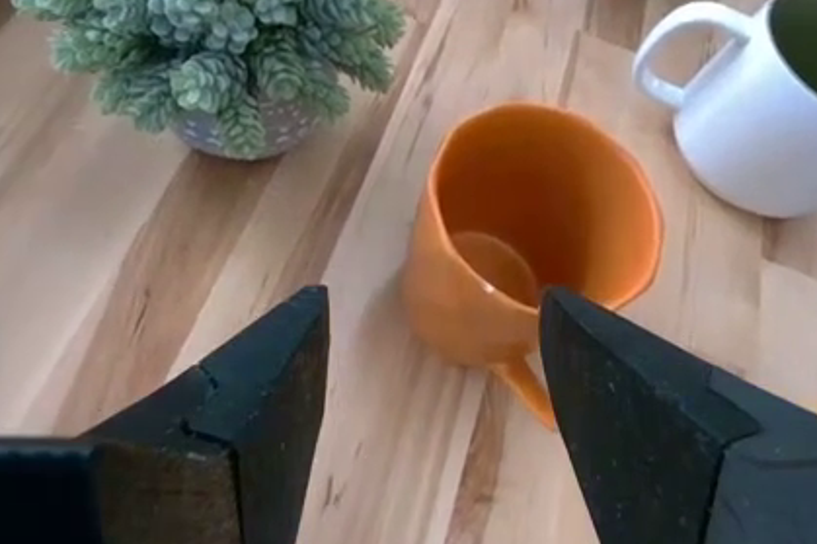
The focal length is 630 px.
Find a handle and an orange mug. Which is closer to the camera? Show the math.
Handle: at (697, 14), depth ≈ 32.1 cm
Orange mug: at (541, 209), depth ≈ 28.7 cm
Comparison: 28.7 < 32.1
Closer to the camera: orange mug
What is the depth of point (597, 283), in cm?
25.1
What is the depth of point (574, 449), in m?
0.093
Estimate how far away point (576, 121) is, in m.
0.246
